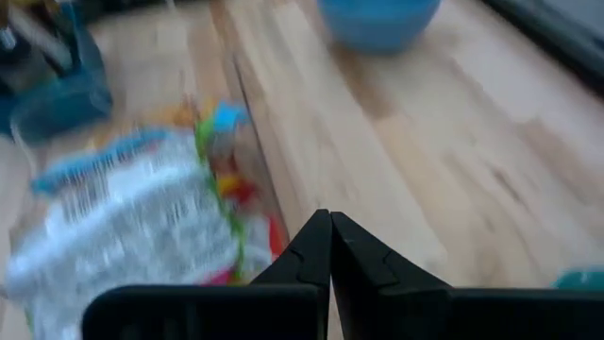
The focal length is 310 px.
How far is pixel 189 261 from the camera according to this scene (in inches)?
5.84

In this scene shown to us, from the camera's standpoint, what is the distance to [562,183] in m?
0.27

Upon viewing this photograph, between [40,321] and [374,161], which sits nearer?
[40,321]

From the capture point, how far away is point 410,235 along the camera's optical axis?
0.833ft

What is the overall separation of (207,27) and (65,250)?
0.40 meters

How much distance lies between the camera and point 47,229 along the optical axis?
161 mm

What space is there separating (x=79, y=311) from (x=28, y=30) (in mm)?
329

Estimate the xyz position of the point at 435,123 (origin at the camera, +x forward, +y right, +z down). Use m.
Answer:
(0.316, 0.138, -0.050)

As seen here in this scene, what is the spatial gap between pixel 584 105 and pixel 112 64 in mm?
576

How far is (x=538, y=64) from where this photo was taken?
34.4 cm

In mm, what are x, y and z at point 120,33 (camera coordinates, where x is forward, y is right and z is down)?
(478, -286, -217)

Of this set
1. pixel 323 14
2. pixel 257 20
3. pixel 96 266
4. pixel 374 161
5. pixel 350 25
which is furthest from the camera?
pixel 257 20

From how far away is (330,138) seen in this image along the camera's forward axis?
1.049 feet

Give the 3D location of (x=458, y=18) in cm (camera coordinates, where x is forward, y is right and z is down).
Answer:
(40.6, 20.9, -20.4)

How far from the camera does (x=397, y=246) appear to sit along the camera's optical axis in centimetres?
25.1

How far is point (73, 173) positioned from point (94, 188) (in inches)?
1.28

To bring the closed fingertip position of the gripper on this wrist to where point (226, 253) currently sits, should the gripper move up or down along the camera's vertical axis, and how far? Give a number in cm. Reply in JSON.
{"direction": "down", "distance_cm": 2.2}

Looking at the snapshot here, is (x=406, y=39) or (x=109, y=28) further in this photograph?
(x=109, y=28)

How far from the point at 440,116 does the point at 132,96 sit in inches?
14.60

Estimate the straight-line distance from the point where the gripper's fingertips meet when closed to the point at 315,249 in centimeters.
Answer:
3.6

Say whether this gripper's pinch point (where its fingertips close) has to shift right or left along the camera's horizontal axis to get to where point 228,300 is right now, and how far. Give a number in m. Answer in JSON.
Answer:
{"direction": "left", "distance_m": 0.019}

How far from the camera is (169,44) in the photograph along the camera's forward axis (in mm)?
446

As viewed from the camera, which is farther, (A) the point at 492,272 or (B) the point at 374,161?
(B) the point at 374,161

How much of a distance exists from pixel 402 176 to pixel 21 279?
27.5cm

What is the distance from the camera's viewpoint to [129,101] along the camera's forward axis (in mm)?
386

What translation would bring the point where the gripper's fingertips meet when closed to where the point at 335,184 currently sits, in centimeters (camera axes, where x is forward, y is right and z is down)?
(17.9, 2.1, -0.6)

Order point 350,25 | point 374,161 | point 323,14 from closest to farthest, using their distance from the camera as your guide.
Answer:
point 374,161 < point 350,25 < point 323,14
